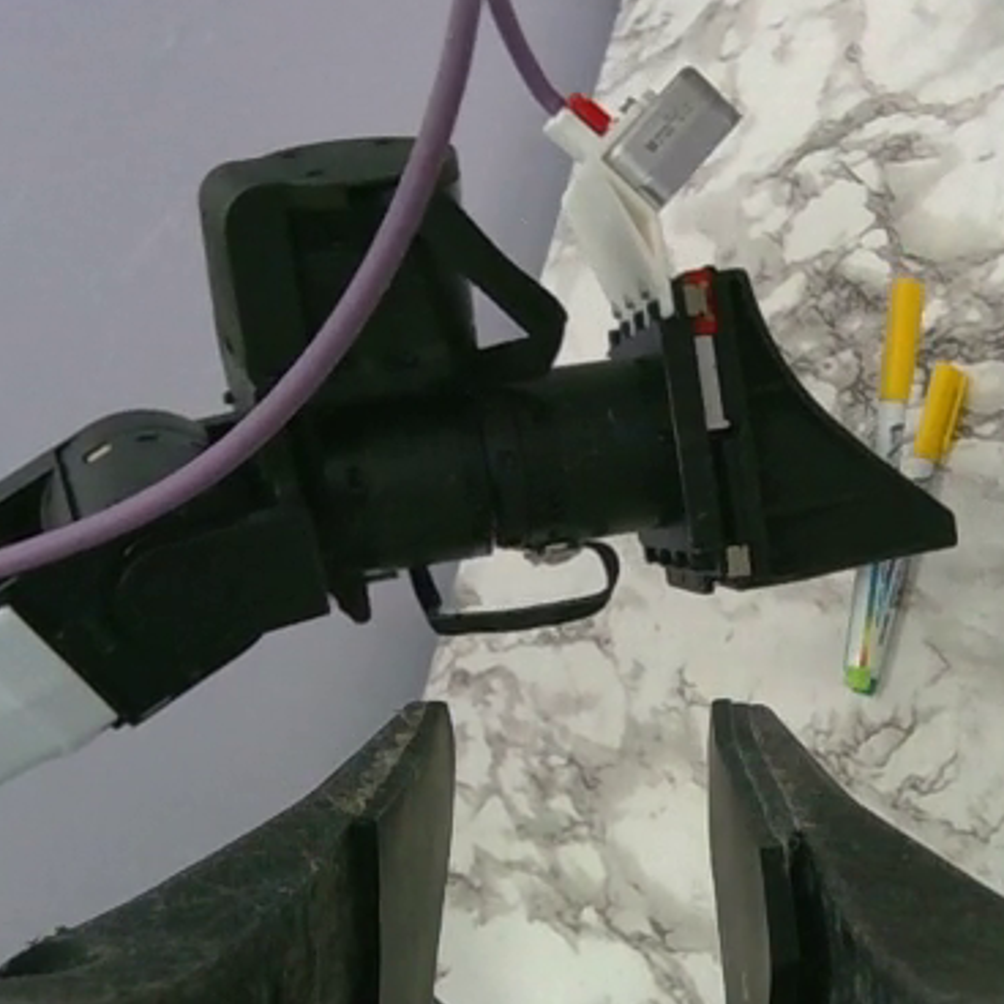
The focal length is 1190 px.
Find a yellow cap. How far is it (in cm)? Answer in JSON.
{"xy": [898, 293], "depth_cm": 50.2}
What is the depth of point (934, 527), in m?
0.402
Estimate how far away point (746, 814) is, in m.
0.107
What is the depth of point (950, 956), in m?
0.071
